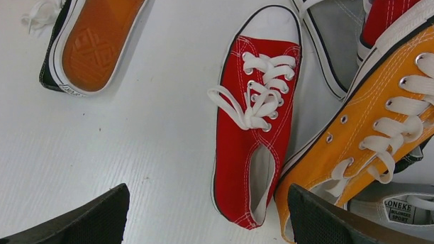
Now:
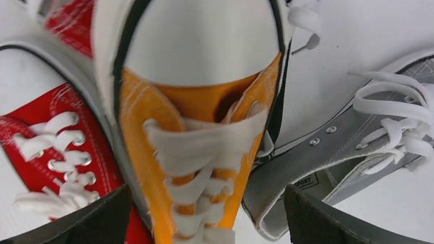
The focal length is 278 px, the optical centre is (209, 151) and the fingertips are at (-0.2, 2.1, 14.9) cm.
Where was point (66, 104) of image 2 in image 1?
[294, 54]
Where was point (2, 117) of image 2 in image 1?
[249, 38]
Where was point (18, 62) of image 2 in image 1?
[286, 18]
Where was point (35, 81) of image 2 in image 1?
[286, 32]
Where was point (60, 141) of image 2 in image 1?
[275, 71]
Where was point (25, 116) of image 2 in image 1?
[261, 46]
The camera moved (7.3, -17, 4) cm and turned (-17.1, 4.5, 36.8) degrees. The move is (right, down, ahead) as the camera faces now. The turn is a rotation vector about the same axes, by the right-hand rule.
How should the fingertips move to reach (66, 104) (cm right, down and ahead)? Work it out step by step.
Same point in image 1: (294, 54)
Lens distortion: small
Without the rotation = (294, 54) rotated by (17.1, -4.5, -36.8) degrees = (169, -79)
Disparity in y = -79 - 104 = -183 px
Pixels from centre = -79 - 151 = -230 px
Depth = (focal length · move down - pixels from centre · move ahead) / disparity = (278 · (-17) - (-230) · 4) / (-183) = (-4726 - (-920)) / (-183) = -3806 / (-183) = 20.8 cm
Right of the camera ≈ -10.9 cm
Down from the camera ≈ -3.6 cm
From the fingertips = (right, down, depth) - fingertips = (-10.9, -3.6, 20.8) - (-0.2, 2.1, 14.9) = (-10.7, -5.7, 5.9) cm
Between the fingers? no
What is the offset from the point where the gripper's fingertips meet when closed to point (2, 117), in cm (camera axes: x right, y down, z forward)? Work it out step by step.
Same point in image 1: (249, 38)
Lens distortion: small
Without the rotation = (249, 38) rotated by (17.1, -4.5, -36.8) degrees = (114, -65)
Disparity in y = -65 - 117 = -182 px
Pixels from centre = -65 - 151 = -216 px
Depth = (focal length · move down - pixels from centre · move ahead) / disparity = (278 · (-17) - (-216) · 4) / (-182) = (-4726 - (-864)) / (-182) = -3862 / (-182) = 21.2 cm
Right of the camera ≈ -16.0 cm
Down from the camera ≈ -2.7 cm
From the fingertips = (right, down, depth) - fingertips = (-16.0, -2.7, 21.2) - (-0.2, 2.1, 14.9) = (-15.8, -4.8, 6.3) cm
Between the fingers? no
